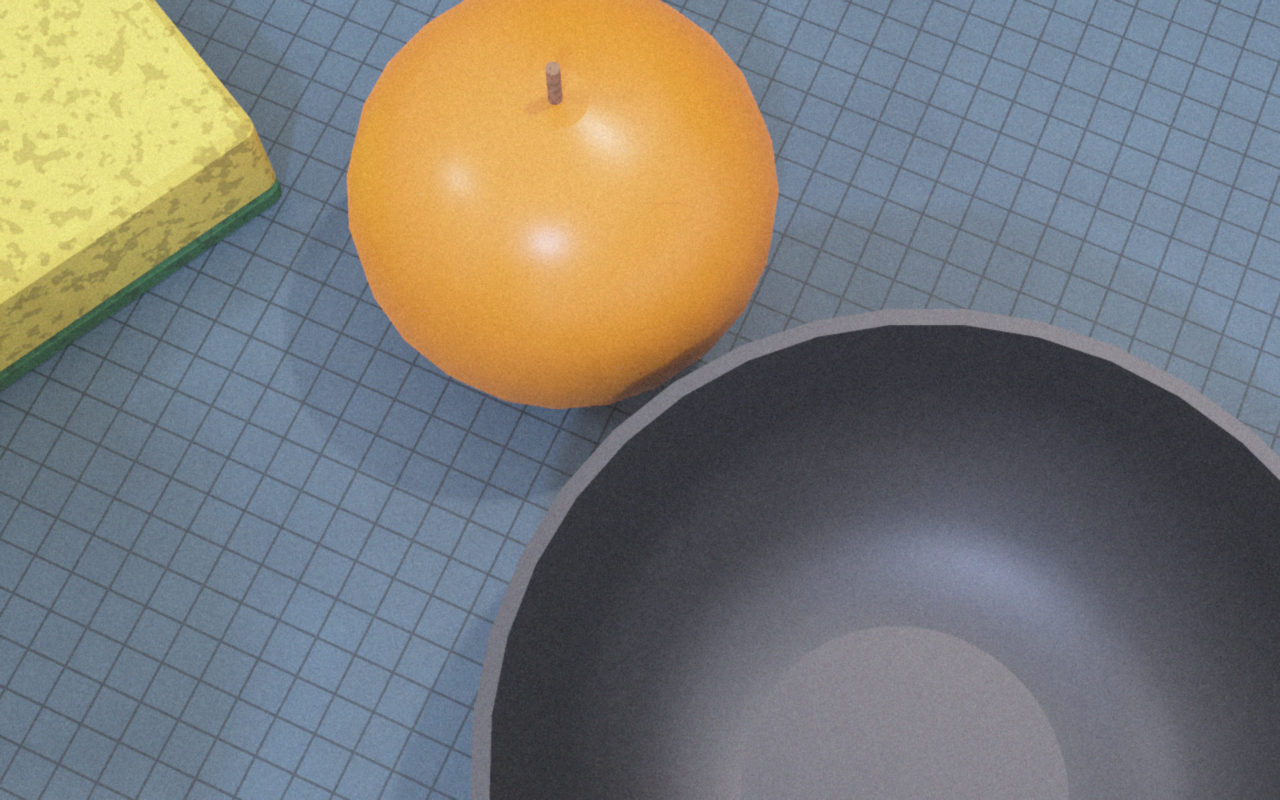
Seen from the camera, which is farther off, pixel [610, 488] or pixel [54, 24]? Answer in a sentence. Between pixel [610, 488] and pixel [54, 24], the more distant from the lens is pixel [54, 24].
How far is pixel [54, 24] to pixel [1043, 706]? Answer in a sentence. distance from pixel [54, 24] to pixel [1043, 706] is roughly 9.4 inches
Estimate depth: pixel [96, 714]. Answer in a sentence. From the viewpoint of this photo, pixel [96, 714] is 12.8 inches away.
